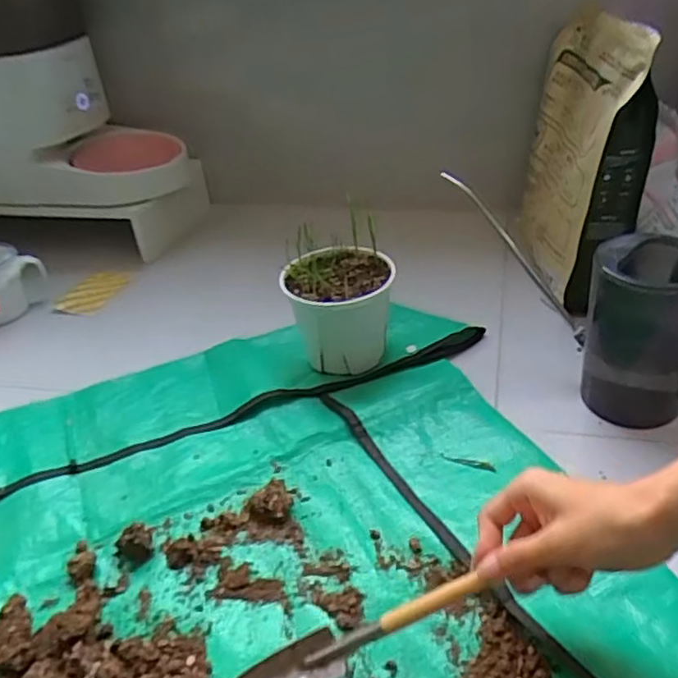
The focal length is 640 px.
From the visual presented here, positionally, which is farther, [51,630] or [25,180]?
[25,180]

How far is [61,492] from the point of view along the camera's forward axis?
23.00 inches

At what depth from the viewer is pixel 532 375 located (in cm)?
66.0

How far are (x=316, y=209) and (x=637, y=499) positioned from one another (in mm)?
802

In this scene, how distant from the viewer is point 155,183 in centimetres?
90.1

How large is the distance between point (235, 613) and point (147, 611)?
6.3 centimetres

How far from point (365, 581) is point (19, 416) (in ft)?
1.263

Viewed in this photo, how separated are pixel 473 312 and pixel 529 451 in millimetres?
262

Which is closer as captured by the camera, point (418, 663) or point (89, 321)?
point (418, 663)

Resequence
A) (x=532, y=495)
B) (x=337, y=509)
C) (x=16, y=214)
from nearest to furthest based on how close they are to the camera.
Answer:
(x=532, y=495), (x=337, y=509), (x=16, y=214)

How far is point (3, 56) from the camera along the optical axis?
804 millimetres

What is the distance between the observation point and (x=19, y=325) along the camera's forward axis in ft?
2.650

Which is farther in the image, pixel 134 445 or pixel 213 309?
pixel 213 309

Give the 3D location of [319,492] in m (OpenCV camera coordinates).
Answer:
(-0.015, 0.128, 0.557)

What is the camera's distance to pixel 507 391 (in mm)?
638

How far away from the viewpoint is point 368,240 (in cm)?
67.3

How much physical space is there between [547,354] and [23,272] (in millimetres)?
621

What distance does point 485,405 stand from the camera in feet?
2.043

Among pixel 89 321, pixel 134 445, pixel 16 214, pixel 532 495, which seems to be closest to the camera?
pixel 532 495

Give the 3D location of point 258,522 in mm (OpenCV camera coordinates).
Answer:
(-62, 146, 536)

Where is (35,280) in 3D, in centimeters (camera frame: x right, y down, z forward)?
(-36.7, -7.3, 81.7)

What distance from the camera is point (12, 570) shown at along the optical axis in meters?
0.527

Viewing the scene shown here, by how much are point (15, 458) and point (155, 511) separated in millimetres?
154
